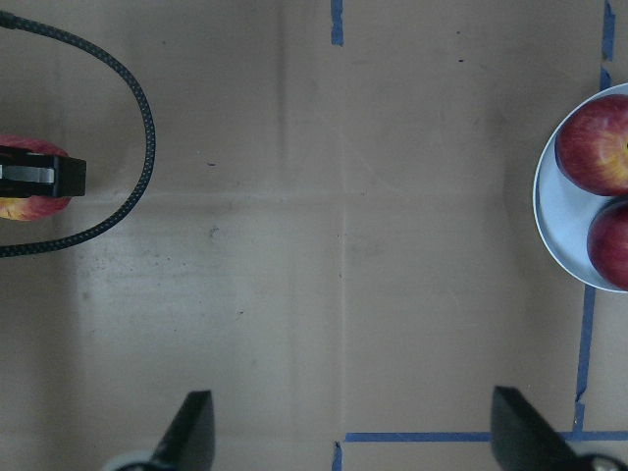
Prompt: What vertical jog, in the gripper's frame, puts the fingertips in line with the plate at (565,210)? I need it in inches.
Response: 2.2 inches up

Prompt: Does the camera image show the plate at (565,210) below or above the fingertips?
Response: above

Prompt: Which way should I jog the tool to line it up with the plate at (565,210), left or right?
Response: right

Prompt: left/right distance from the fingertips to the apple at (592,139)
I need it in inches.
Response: 7.6 inches right

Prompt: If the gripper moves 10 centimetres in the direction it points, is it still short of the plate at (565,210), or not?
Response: yes

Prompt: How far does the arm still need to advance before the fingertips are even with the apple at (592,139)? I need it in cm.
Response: around 19.5 centimetres

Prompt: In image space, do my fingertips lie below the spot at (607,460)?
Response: no

